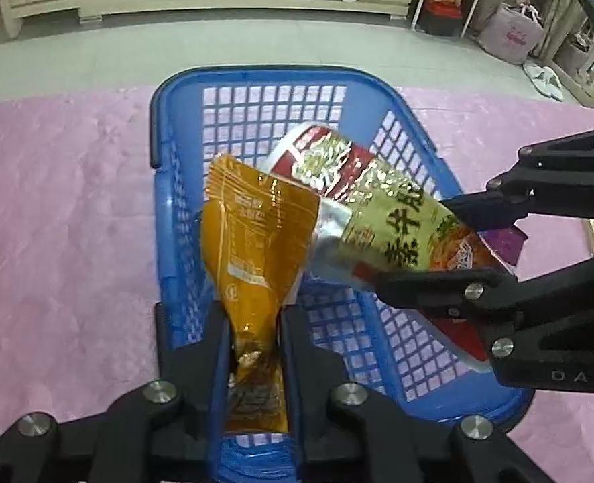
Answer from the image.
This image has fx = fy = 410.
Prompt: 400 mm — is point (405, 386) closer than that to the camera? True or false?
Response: true

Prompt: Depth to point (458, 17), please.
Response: 1526 mm

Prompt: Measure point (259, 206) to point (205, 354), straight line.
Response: 46 mm

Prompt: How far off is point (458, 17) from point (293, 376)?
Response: 1895 mm

